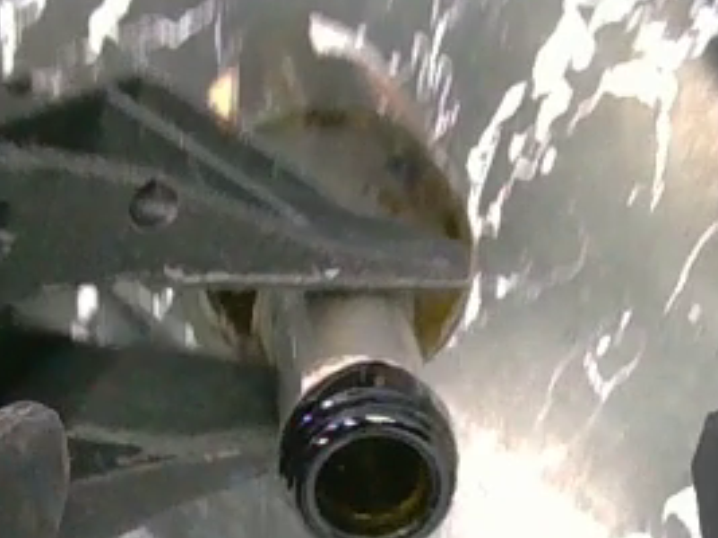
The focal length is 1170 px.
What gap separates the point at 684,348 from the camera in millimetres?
429

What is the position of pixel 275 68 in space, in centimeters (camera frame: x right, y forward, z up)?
(-3.2, 47.2, 8.0)

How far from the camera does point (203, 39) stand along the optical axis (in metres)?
0.482

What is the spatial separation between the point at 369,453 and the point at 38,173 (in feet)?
0.220

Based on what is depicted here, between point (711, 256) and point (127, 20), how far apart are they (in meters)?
0.254

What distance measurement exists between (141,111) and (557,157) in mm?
246

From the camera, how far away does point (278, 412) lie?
21.9 cm

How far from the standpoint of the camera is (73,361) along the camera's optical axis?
0.239 m

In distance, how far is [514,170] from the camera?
448mm

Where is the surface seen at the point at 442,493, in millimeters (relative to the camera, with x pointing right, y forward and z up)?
(14, 185, -36)

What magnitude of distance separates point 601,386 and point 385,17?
166 mm

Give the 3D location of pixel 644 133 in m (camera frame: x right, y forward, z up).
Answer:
(0.108, 0.435, 0.051)

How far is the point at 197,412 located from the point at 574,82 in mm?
262

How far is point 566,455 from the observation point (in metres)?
0.440

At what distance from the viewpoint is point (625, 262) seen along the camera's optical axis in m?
0.436

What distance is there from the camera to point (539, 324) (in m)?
0.444

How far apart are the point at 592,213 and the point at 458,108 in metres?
0.066

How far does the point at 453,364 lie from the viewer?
452 mm
